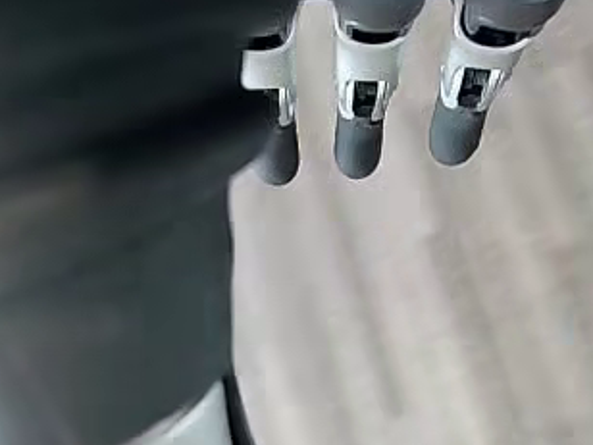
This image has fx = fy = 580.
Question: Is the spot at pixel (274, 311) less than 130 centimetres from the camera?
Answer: yep

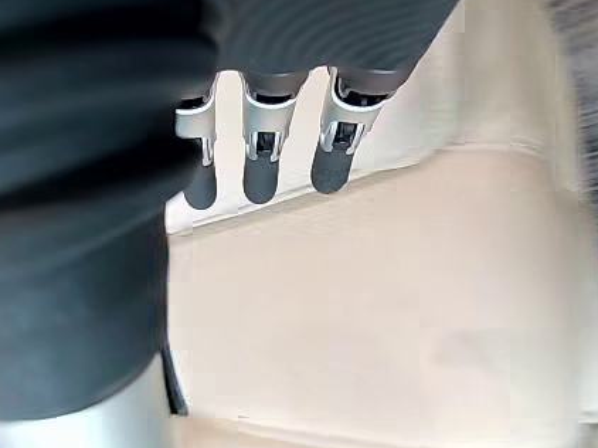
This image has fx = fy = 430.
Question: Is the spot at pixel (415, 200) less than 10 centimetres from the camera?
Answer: nope

